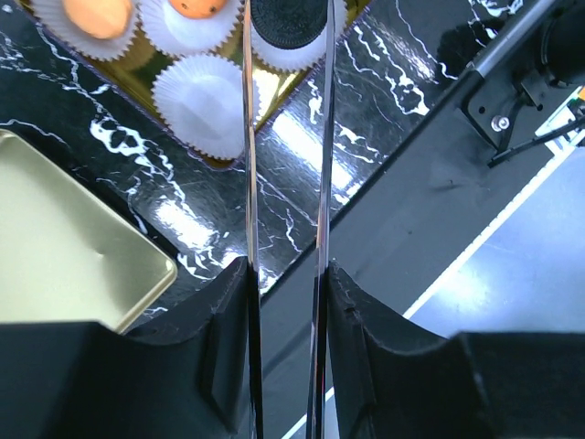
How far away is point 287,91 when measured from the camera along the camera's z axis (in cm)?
26.8

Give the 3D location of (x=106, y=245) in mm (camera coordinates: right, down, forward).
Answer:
(-160, 19, 303)

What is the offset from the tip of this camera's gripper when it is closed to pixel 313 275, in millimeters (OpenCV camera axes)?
(20, 31, 190)

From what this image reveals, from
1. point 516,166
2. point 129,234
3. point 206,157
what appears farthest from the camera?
point 516,166

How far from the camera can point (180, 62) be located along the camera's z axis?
24.3 centimetres

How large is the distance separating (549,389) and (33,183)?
0.344 meters

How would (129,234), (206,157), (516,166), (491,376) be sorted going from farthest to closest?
(516,166) → (129,234) → (206,157) → (491,376)

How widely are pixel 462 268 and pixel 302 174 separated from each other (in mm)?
191

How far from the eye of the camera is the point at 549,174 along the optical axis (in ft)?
1.127

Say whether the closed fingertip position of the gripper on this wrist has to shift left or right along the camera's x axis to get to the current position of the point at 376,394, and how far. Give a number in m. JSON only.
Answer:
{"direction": "right", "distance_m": 0.017}

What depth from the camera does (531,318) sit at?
388 millimetres

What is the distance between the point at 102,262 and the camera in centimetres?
30.7

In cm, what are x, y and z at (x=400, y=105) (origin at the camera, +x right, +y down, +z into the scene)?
(9.3, -10.2, 30.9)

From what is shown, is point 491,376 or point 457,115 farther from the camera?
point 457,115

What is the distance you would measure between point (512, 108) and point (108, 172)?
350mm

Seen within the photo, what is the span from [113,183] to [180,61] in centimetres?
11.7

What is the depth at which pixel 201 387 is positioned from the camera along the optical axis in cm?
6.8

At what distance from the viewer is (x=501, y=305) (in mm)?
378

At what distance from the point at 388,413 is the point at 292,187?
0.860ft

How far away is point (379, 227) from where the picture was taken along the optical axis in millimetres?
334

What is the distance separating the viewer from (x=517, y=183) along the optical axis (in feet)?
1.119

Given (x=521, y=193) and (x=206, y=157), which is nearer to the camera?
(x=206, y=157)

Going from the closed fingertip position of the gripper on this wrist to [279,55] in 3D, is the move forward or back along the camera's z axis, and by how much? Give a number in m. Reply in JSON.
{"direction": "forward", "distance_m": 0.102}

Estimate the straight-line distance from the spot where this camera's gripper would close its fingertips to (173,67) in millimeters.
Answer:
177

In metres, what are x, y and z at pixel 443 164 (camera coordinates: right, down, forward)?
(0.138, -0.054, 0.326)

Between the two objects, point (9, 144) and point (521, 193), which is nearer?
point (9, 144)

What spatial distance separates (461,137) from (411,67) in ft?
0.256
